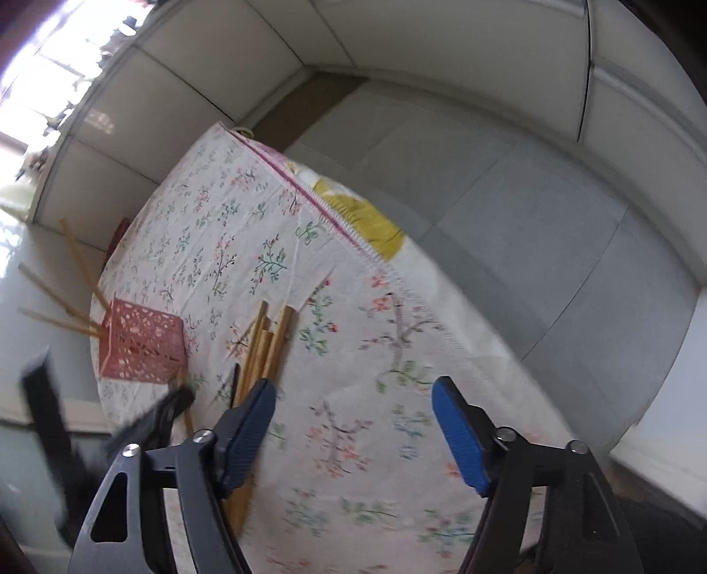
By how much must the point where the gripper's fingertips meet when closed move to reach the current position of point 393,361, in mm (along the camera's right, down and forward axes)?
(22, -6, 32)

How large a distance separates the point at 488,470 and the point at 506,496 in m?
0.01

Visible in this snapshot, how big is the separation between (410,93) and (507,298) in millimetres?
679

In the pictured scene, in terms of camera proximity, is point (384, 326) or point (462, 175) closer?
point (384, 326)

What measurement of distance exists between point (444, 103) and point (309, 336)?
74.8 centimetres

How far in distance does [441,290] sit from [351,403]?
92mm

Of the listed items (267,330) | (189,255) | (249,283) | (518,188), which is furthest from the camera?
(518,188)

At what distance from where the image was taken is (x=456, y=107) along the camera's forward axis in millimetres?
544

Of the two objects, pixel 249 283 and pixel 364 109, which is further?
pixel 364 109

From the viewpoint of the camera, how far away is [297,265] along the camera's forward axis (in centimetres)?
21.5

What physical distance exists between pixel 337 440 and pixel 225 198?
31.2cm

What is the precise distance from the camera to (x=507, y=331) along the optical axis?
0.41 meters

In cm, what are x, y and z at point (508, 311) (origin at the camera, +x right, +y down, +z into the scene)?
(26.3, 0.1, 41.7)

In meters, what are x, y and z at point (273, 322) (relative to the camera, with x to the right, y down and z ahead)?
(-0.066, 0.010, 0.215)

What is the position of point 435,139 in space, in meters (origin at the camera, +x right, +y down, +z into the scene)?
(0.194, -0.417, 0.550)

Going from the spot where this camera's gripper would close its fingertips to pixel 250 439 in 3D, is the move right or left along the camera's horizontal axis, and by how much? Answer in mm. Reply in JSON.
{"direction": "left", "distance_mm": 38}

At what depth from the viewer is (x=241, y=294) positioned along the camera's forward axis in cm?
24.2

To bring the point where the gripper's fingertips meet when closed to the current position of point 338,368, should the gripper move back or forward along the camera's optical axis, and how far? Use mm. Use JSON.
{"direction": "forward", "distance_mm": 51}

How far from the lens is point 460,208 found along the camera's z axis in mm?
491

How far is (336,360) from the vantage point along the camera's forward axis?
0.18 meters

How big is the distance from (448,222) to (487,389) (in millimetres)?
439

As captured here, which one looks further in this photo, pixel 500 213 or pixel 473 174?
pixel 473 174

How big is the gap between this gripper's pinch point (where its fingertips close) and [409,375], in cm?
4.0

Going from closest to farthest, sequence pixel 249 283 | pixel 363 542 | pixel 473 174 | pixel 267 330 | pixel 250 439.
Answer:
pixel 250 439 < pixel 363 542 < pixel 267 330 < pixel 249 283 < pixel 473 174

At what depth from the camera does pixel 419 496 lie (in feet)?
0.44

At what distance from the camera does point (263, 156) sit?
29.1 centimetres

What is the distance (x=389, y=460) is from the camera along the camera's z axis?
149mm
